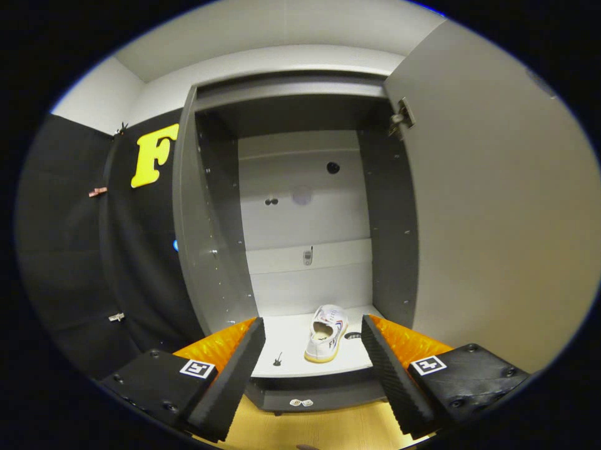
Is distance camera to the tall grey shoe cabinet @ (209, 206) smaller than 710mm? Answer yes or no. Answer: Yes
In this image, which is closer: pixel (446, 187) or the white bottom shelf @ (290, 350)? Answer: pixel (446, 187)
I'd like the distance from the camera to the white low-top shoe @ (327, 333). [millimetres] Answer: 361
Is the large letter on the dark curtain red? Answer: No, it is yellow.
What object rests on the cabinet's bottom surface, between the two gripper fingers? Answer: A shoe.
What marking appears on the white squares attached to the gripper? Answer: Each square bears a black-and-white, code-like pattern.
